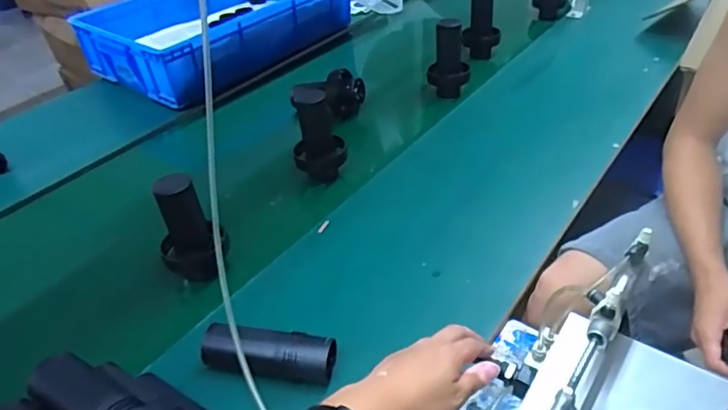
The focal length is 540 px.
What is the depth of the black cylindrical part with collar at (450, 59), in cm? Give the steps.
Edges: (448, 18), (448, 98)
Real size ≈ 17.9 cm
Size in the image = 98 − 18 = 80 px
Depth = focal length × real size ÷ size in the image = 540 × 17.9 ÷ 80 = 120.8 cm
